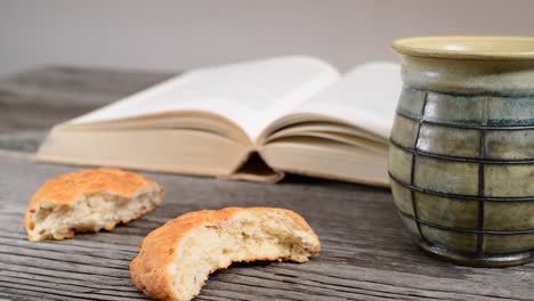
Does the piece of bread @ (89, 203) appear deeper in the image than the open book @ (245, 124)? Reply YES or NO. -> NO.
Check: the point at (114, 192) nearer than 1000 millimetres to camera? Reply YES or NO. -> YES.
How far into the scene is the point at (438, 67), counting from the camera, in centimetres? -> ~60.4 centimetres.
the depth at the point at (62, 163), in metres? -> ~0.802 metres.
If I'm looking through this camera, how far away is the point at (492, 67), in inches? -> ~23.4 inches.
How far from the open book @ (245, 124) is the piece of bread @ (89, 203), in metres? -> ~0.145 metres.
